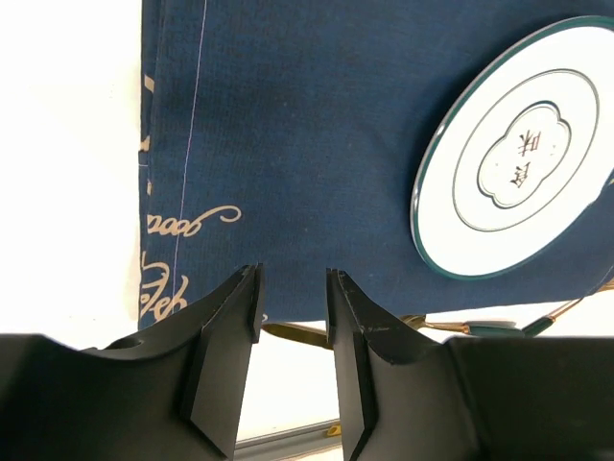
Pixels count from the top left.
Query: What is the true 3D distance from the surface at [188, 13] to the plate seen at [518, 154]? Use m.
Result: roughly 0.219 m
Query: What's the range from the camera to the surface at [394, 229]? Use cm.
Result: roughly 24.8 cm
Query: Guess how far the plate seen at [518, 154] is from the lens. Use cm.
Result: roughly 25.2 cm
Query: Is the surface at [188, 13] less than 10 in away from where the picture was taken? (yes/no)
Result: yes
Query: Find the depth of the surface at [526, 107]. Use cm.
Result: roughly 23.2 cm
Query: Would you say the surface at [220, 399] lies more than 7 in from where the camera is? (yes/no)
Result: no
